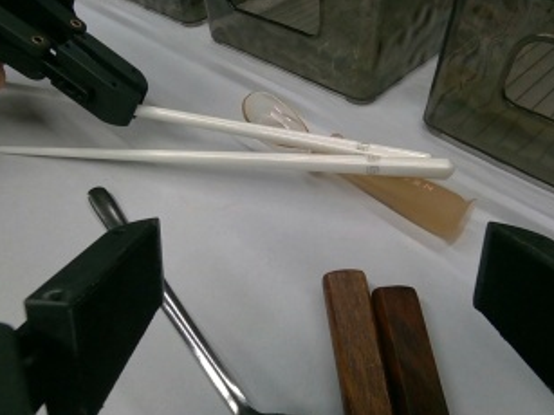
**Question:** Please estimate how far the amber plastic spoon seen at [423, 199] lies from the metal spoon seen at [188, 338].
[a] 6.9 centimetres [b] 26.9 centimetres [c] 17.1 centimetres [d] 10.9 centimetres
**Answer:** [d]

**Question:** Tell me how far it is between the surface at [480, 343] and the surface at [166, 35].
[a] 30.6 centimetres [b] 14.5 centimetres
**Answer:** [a]

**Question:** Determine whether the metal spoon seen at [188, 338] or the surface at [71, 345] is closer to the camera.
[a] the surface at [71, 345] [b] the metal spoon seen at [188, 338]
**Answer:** [a]

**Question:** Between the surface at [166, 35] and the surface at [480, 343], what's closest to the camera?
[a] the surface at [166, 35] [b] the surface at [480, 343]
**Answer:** [b]

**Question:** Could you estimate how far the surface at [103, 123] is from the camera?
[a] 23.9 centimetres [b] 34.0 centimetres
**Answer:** [a]

